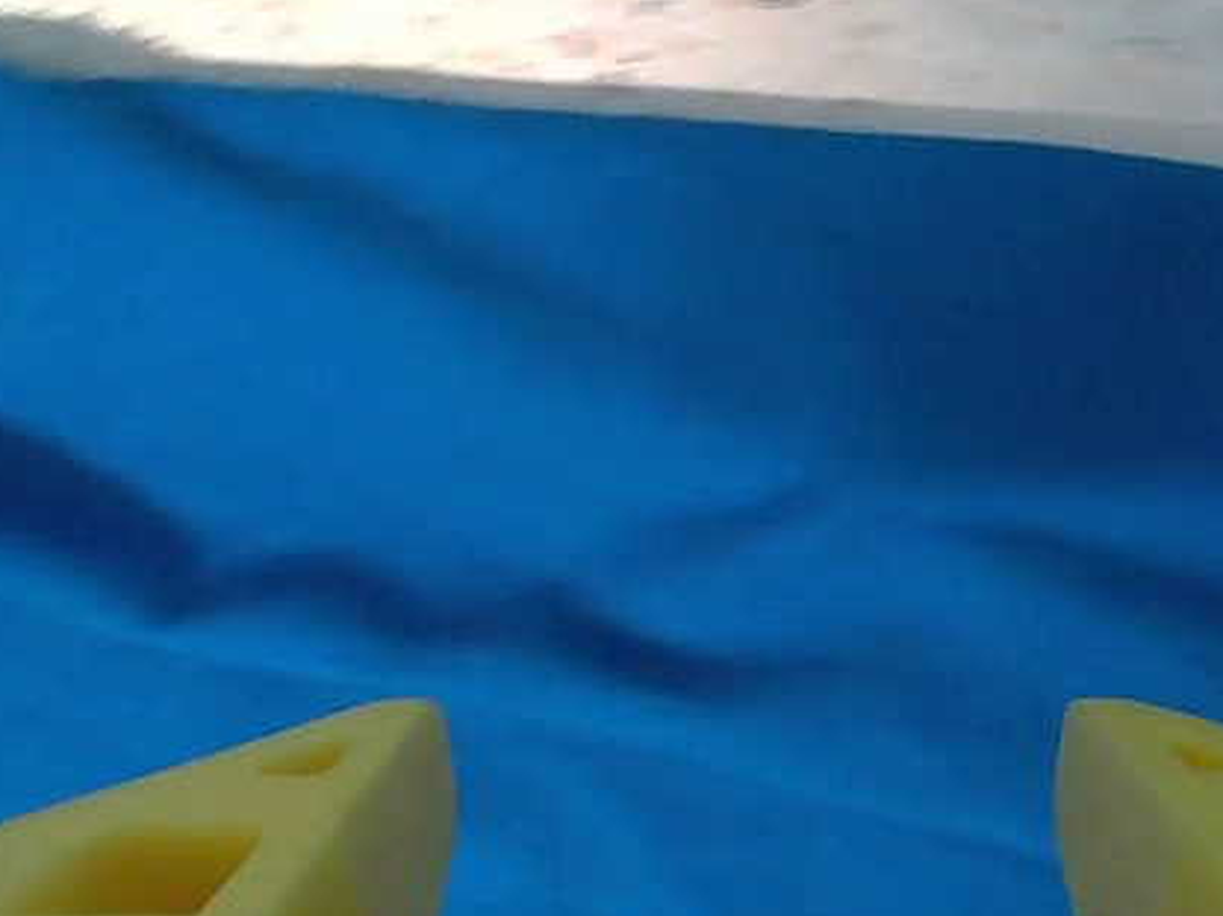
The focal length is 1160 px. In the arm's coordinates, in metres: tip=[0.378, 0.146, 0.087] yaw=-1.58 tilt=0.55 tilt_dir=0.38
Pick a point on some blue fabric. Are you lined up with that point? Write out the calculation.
Blue fabric: pixel (750, 463)
Spot straight below the gripper: (869, 601)
Gap right in the picture ~ -0.017 m
Gap up in the picture ~ 0.019 m
Picture right, in the arm's axes = (cos(yaw), sin(yaw)) = (cos(-1.58), sin(-1.58)) = (-0.009, -1.000)
Picture up, in the arm's axes = (-sin(yaw), cos(yaw)) = (1.000, -0.009)
Move = gap right * picture right + gap up * picture up = -0.017 * (-0.009, -1.000) + 0.019 * (1.000, -0.009) = (0.019, 0.017) m
Goal = tip + move = (0.378, 0.146) + (0.019, 0.017) = (0.397, 0.163) m
Distance to move = sqrt(0.019**2 + 0.017**2) = 0.025 m
Lined up (within 0.02 m)? 0.025 >= 0.02, so no
